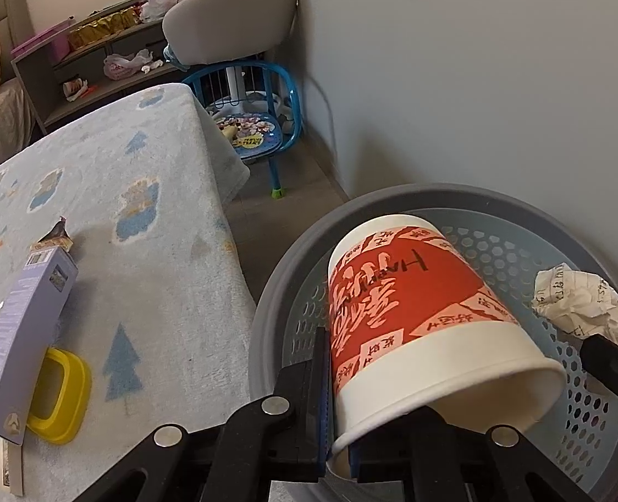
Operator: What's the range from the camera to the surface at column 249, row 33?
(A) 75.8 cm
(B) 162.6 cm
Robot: A
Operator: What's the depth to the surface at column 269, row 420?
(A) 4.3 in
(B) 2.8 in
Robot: B
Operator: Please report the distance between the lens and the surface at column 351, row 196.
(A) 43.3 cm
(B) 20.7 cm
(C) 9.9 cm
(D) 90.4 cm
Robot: D
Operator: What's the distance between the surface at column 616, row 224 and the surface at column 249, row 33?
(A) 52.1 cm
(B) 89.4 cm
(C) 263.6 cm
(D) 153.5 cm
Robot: B
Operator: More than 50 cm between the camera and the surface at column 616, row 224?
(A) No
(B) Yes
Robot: A
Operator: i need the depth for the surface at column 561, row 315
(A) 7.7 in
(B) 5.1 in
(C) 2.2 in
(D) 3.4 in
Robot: B
